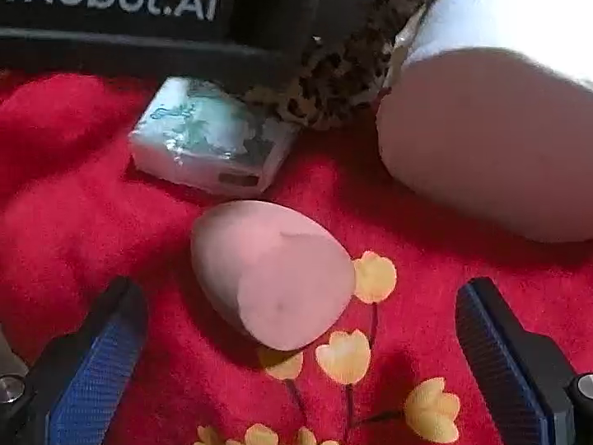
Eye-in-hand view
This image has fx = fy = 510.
Question: In the sentence 'the white paper roll is ___ than the pink egg-shaped sponge', which word makes the sentence false, smaller or bigger?
Answer: smaller

Question: Which of the white paper roll or the pink egg-shaped sponge could be slid left, as the camera sees it, without getting any closer to the other?
Answer: the pink egg-shaped sponge

Question: Would pulling the pink egg-shaped sponge toward the white paper roll mean dragging it to the right in the image?
Answer: yes

Question: Two boxes are each made to snugly fit one item, the pink egg-shaped sponge or the white paper roll. Which box is made for the pink egg-shaped sponge, the smaller box or the bigger box?
Answer: the smaller box

